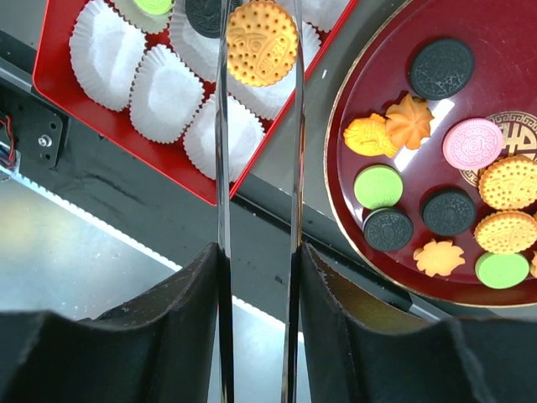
Which direction should the green cookie at [379, 184] be pushed, toward the camera or away from the camera, so it ends up the same distance from the lens as the round orange cookie at [262, 29]?
(a) away from the camera (b) toward the camera

b

To pass between the green cookie at [379, 184] and the round orange cookie at [262, 29] without going around either, which side of the round orange cookie at [262, 29] should the fingers skim past, left or right?
(a) right (b) left

a

If you cut the photo in half but wanted to keep the green cookie at [379, 184], which half would you throw away, left or right?
(a) right (b) left

b

If a torch held at the camera lights two identical objects, which ends up lit more strongly, the round orange cookie at [262, 29] or the green cookie at [379, 184]?
(a) the round orange cookie (b) the green cookie

a

To close the sideways distance to the black cookie at [442, 67], should the arm shift right or left as seen by the wrist camera?
(a) right (b) left

a

